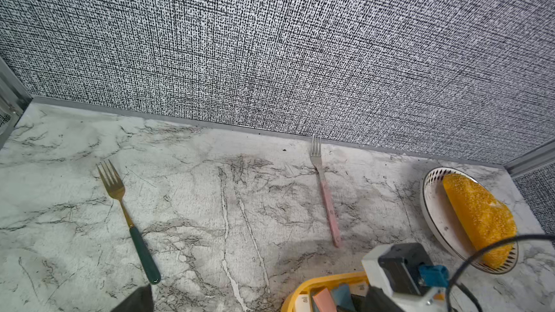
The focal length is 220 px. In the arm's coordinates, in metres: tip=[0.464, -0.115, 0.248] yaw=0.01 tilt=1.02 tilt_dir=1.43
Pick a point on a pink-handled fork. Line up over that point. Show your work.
Pink-handled fork: at (315, 143)
Where the gripper would land: (212, 305)
Gap right in the picture ≈ 0.190 m
Gap up in the picture ≈ 0.280 m
Picture right, in the arm's axes = (cos(yaw), sin(yaw)) = (cos(0.01), sin(0.01)) = (1.000, 0.010)
Picture up, in the arm's axes = (-sin(yaw), cos(yaw)) = (-0.010, 1.000)
Move = gap right · picture right + gap up · picture up = 0.190 · (1.000, 0.010) + 0.280 · (-0.010, 1.000) = (0.187, 0.282) m
Goal = tip + move = (0.464, -0.115) + (0.187, 0.282) = (0.651, 0.167) m
Length of the move = √(0.187² + 0.282²) = 0.338 m
Lined up before moving (within 0.02 m)? 0.338 ≥ 0.02, so no
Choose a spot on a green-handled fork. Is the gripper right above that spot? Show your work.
Green-handled fork: at (114, 186)
Where the gripper would land: (212, 305)
Gap right in the picture ≈ -0.164 m
Gap up in the picture ≈ 0.148 m
Picture right, in the arm's axes = (cos(yaw), sin(yaw)) = (cos(0.01), sin(0.01)) = (1.000, 0.010)
Picture up, in the arm's axes = (-sin(yaw), cos(yaw)) = (-0.010, 1.000)
Move = gap right · picture right + gap up · picture up = -0.164 · (1.000, 0.010) + 0.148 · (-0.010, 1.000) = (-0.165, 0.146) m
Goal = tip + move = (0.464, -0.115) + (-0.165, 0.146) = (0.299, 0.031) m
Length of the move = √((-0.165)² + 0.146²) = 0.220 m
Lined up (within 0.02 m)? 0.220 ≥ 0.02, so no
